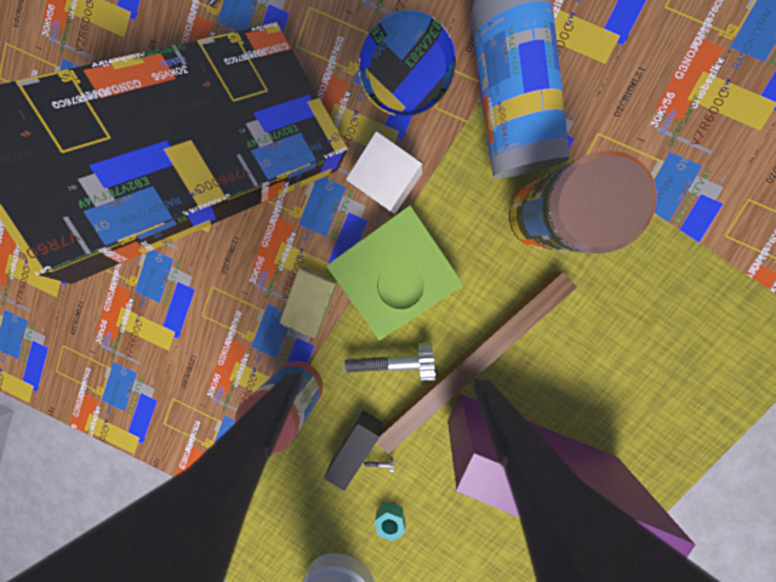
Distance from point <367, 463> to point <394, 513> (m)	0.065
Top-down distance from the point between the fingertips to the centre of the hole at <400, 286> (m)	0.011
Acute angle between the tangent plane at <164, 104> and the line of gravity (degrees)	59
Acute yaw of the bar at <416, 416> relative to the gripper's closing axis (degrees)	48
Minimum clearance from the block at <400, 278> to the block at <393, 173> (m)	0.006
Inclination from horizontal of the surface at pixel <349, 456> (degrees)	0
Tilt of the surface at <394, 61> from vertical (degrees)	90
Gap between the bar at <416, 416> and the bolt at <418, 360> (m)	0.007
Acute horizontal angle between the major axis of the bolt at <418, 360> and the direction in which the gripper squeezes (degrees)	7
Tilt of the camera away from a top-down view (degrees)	11
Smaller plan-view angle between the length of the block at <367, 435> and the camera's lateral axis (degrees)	59
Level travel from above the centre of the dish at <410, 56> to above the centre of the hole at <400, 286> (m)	0.207
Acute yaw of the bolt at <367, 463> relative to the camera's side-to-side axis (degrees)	3
